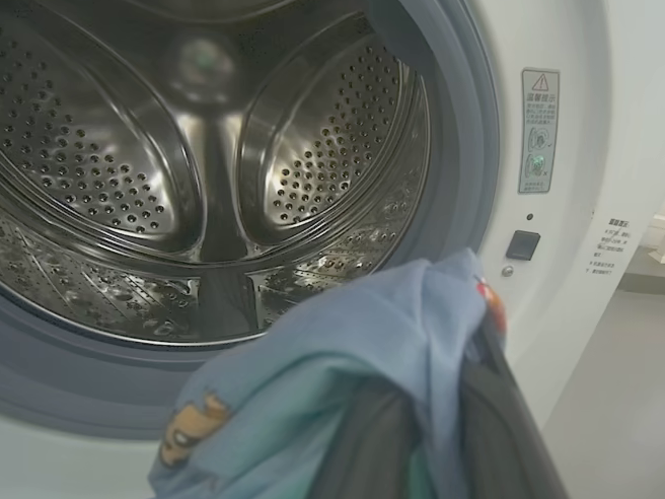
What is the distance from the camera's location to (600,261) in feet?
1.02

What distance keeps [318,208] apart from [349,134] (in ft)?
0.31

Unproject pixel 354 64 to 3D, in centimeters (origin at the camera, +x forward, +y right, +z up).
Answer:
(53.0, 2.1, 19.9)

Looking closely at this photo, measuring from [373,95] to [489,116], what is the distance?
32.0cm

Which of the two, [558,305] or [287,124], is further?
[287,124]

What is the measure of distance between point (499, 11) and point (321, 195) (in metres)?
0.39

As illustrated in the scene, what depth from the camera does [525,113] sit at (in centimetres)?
26.0

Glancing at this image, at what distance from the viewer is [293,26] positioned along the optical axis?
0.50 m

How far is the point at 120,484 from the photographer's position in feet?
1.10

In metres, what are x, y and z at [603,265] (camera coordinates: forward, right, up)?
(0.314, 0.184, -0.013)

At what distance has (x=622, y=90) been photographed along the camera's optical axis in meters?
0.24

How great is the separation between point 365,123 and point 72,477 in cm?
41.3

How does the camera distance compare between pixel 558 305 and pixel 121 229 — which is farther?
pixel 121 229

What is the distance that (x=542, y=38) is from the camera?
0.778 ft

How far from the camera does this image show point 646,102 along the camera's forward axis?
0.25 m

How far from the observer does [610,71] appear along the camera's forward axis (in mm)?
239
